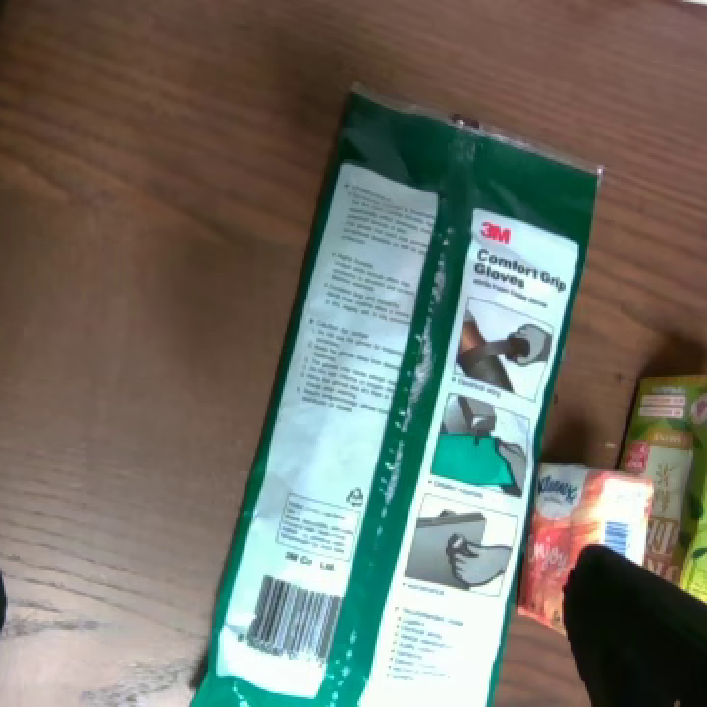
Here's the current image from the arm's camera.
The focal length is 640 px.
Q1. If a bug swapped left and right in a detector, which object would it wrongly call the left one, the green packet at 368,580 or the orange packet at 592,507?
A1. the orange packet

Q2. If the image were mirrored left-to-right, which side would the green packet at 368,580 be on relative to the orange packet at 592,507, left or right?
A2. right

